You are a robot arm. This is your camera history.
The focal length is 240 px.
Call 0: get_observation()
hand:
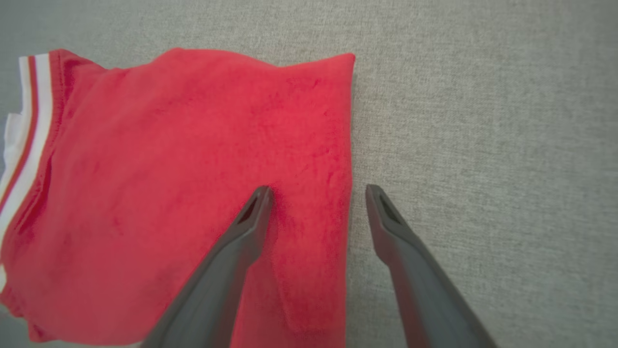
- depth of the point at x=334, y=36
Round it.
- 15 centimetres
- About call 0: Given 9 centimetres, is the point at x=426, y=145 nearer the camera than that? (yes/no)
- no
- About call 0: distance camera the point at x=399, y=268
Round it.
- 7 centimetres
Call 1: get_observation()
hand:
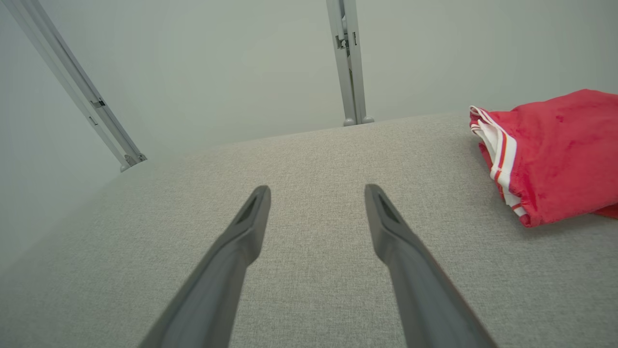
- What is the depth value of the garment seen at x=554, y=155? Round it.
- 22 centimetres
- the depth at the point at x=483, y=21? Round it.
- 60 centimetres
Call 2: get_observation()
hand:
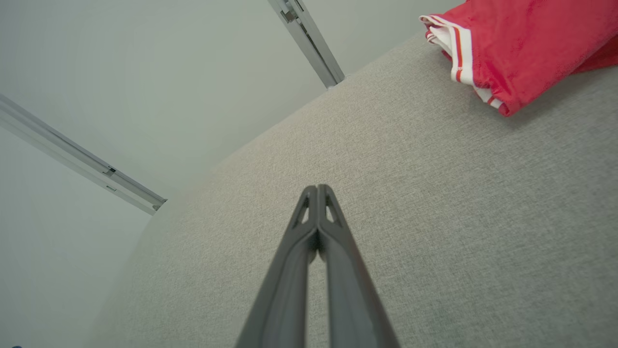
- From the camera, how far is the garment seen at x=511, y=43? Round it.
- 18 centimetres
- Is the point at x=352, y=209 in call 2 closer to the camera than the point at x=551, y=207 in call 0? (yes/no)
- no
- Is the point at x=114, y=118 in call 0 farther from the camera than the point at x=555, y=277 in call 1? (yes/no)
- no
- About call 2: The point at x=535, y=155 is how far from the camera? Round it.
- 17 centimetres
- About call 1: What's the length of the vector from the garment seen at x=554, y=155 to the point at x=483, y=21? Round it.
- 59 centimetres
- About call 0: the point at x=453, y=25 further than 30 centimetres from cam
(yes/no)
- no
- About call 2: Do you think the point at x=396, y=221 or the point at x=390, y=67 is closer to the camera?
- the point at x=396, y=221
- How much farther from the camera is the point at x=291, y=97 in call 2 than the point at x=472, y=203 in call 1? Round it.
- 58 centimetres
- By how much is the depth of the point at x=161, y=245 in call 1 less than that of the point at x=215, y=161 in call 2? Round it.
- 70 centimetres
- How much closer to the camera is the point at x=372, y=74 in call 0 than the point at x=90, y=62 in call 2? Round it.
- 60 centimetres
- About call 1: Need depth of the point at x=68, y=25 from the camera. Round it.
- 79 centimetres
